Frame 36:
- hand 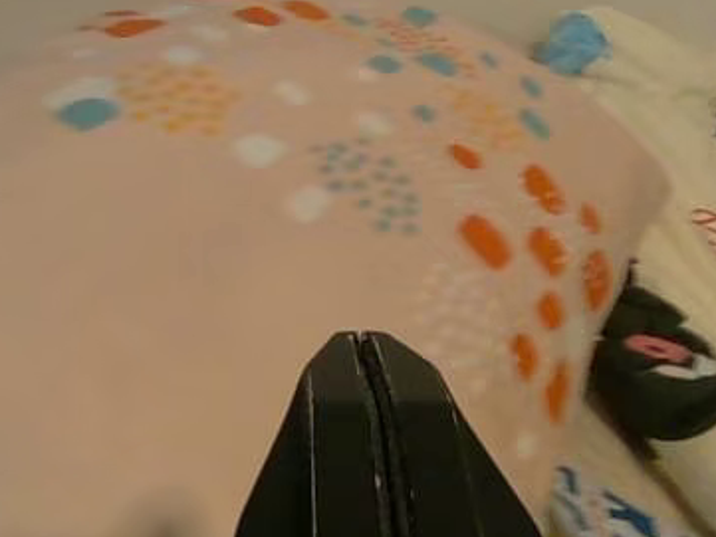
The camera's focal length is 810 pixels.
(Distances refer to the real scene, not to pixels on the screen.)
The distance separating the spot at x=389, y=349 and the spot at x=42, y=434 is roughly 199 mm.
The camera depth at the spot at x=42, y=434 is 262 mm.
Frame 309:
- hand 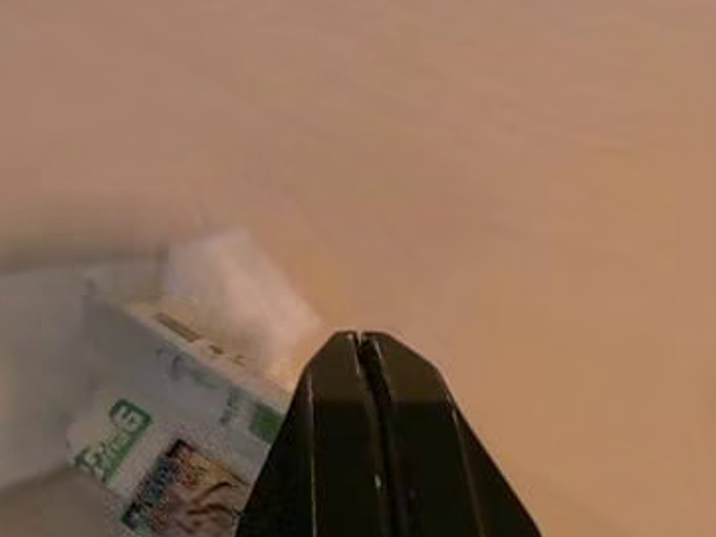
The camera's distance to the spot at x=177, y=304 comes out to 200 mm.
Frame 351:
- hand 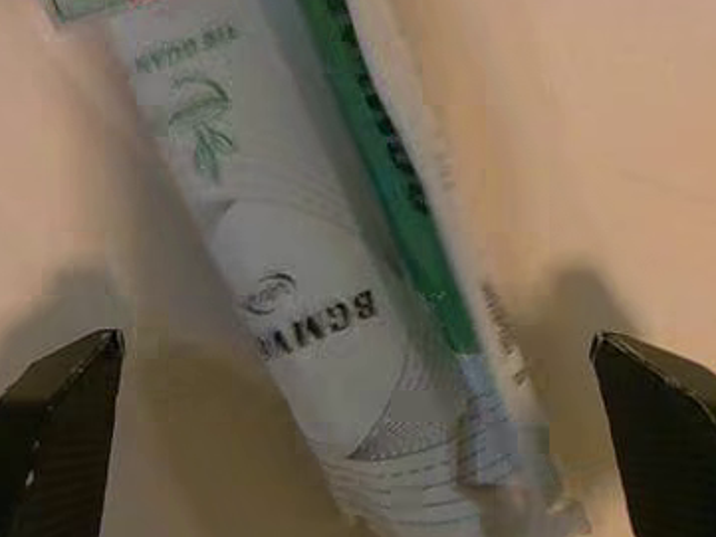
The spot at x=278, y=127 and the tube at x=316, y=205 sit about 12 mm from each other.
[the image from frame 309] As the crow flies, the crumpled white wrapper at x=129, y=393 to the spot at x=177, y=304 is 26 mm.
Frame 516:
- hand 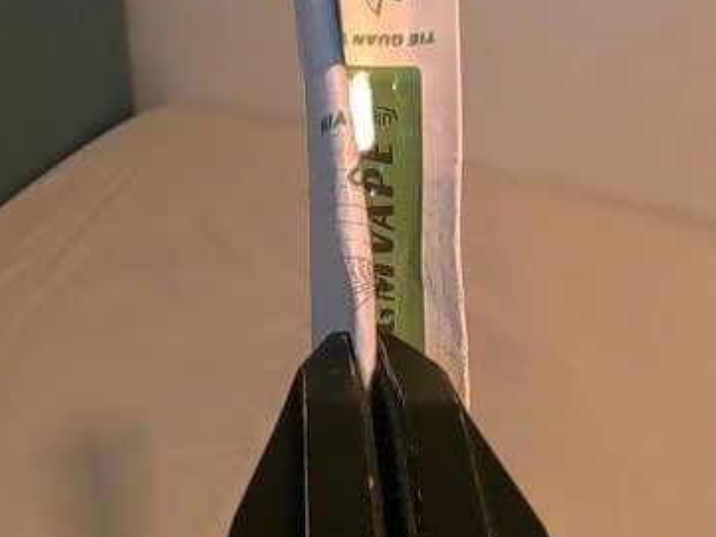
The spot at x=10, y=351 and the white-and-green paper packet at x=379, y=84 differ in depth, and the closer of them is the white-and-green paper packet at x=379, y=84.
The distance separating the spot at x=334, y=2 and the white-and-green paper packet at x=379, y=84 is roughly 18 mm.
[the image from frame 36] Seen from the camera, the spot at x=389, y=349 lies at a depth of 101 mm.
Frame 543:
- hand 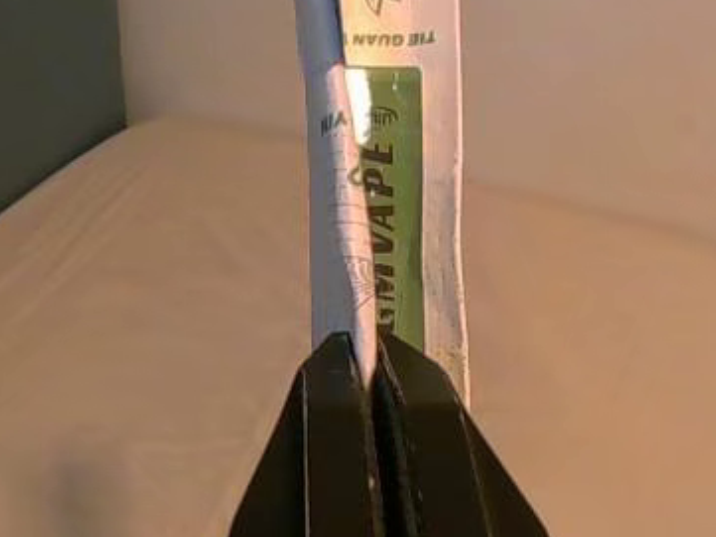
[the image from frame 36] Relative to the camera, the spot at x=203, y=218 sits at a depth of 336 mm.
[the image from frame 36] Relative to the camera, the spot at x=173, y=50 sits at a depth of 417 mm.
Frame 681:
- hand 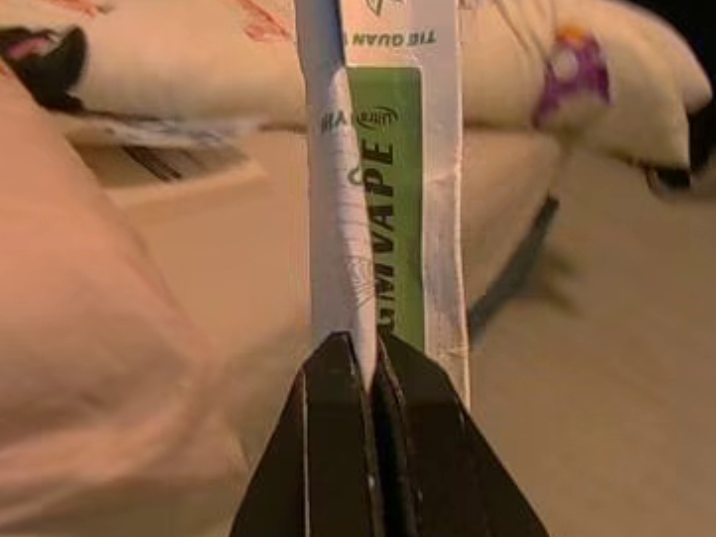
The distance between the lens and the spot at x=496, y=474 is 81 mm.
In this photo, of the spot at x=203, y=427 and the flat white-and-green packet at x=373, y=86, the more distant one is the spot at x=203, y=427.
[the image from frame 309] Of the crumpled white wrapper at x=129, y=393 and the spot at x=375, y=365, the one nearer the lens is the spot at x=375, y=365.
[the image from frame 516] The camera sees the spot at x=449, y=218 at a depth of 144 mm.
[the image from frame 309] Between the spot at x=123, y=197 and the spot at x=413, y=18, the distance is 118 mm.
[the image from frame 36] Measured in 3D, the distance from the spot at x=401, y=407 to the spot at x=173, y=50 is 367 mm.
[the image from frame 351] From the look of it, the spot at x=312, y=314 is 112 mm from the camera.
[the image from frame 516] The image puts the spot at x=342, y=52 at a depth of 129 mm.
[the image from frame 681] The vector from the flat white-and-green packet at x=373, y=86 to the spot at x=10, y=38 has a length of 742 mm.
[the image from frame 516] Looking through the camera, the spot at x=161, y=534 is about 524 mm away.
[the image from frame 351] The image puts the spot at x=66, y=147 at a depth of 124 mm.
